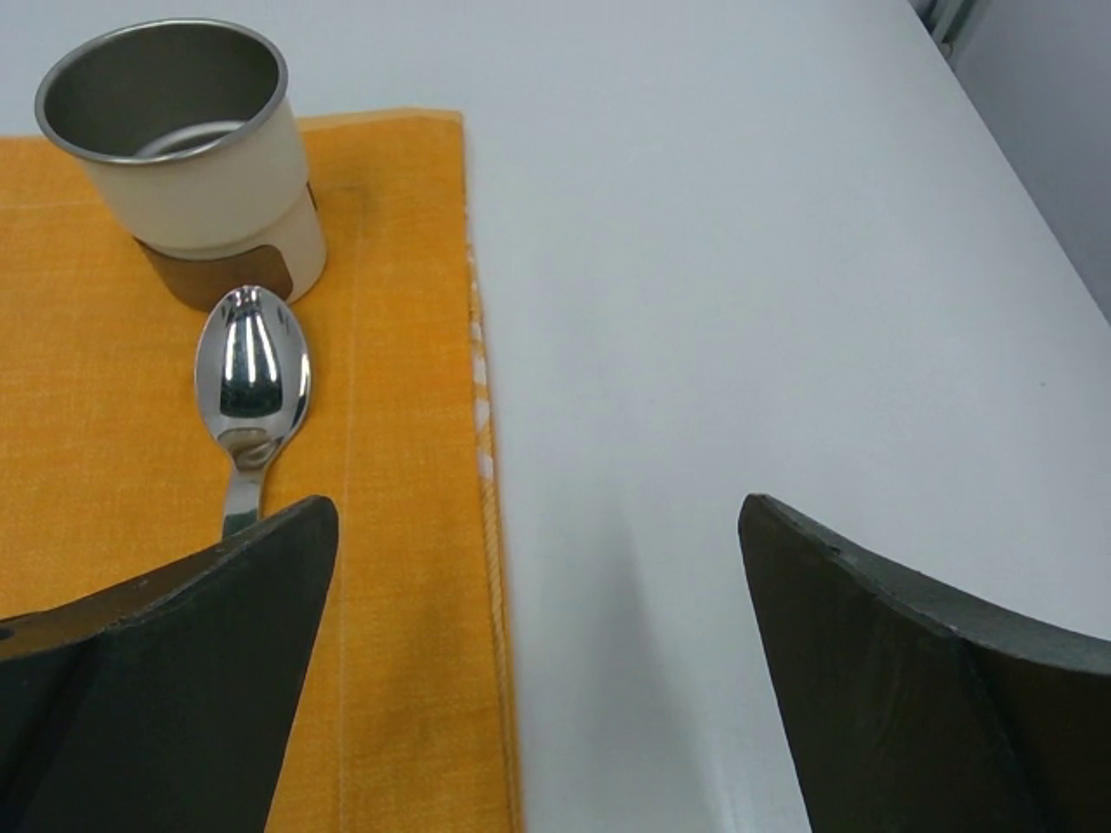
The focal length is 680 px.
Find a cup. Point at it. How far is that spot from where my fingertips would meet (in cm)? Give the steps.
Where the fingertips would meet: at (538, 514), depth ≈ 14.9 cm
Cup: at (193, 157), depth ≈ 20.8 cm
Ahead = object depth − fingertip depth = 20.8 − 14.9 = 5.9 cm
Right of the fingertips ≈ -10.8 cm
Down from the fingertips ≈ -10.2 cm
Straight-line distance = √(ahead² + right² + down²) = √(5.9² + (-10.8)² + (-10.2)²) = 16.0 cm
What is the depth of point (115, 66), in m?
0.235
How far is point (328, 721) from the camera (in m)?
0.196
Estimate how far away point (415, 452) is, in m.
0.244
